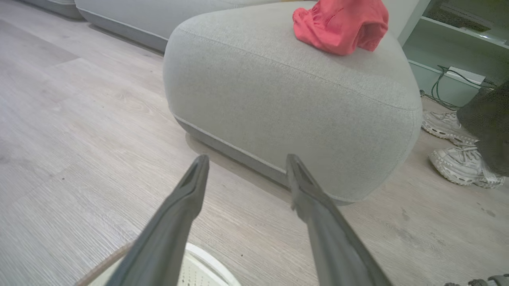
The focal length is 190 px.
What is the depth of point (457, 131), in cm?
95.9
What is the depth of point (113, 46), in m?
1.091
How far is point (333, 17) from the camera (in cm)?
35.0
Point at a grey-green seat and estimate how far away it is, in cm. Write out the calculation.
Pixel: (278, 99)
Edge pixels: (167, 41), (416, 140)
Size in the image = √((416 − 167)² + (140 − 41)²) = 268 px
Actual size ≈ 56.6 cm
Distance from the camera = focal length × actual size / size in the image = 190 × 56.6 / 268 = 40.1 cm
